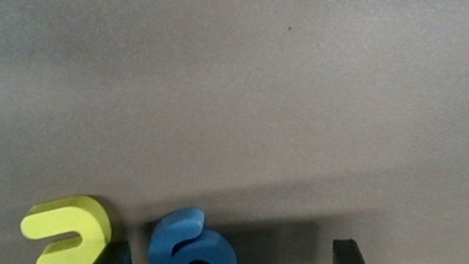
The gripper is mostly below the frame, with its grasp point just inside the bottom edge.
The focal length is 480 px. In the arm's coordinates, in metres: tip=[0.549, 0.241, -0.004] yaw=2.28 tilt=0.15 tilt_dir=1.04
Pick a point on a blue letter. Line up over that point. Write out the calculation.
Blue letter: at (192, 257)
Spot straight below the gripper: (232, 257)
Offset right in the picture ≈ -0.012 m
Offset up in the picture ≈ 0.005 m
Picture right, in the arm's axes = (cos(yaw), sin(yaw)) = (cos(2.28), sin(2.28)) = (-0.651, 0.759)
Picture up, in the arm's axes = (-sin(yaw), cos(yaw)) = (-0.759, -0.651)
Move = offset right × picture right + offset up × picture up = -0.012 × (-0.651, 0.759) + 0.005 × (-0.759, -0.651) = (0.004, -0.012) m
Goal = tip + move = (0.549, 0.241) + (0.004, -0.012) = (0.553, 0.229) m
Distance to move = √(0.004² + (-0.012)²) = 0.013 m
Lined up before moving (within 0.02 m)? 0.013 < 0.02, so yes
